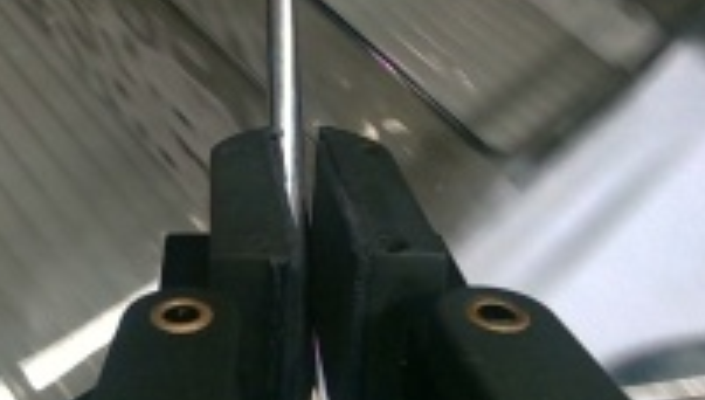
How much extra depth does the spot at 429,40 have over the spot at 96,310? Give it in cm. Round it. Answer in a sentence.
Compared with the spot at 96,310, the spot at 429,40 is farther from the lens by 10 cm.
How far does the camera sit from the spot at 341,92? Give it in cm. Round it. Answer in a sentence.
Along the camera's viewing axis, the spot at 341,92 is 22 cm out.
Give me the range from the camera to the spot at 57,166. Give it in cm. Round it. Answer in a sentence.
The camera sees the spot at 57,166 at a depth of 24 cm.
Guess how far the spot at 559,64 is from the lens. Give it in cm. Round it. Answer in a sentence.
Along the camera's viewing axis, the spot at 559,64 is 33 cm out.
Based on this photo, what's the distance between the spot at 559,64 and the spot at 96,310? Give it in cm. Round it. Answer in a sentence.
Going straight from the spot at 559,64 to the spot at 96,310 covers 21 cm.
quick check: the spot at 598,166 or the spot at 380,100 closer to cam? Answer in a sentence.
From the camera's viewpoint, the closer of the spot at 598,166 and the spot at 380,100 is the spot at 380,100.
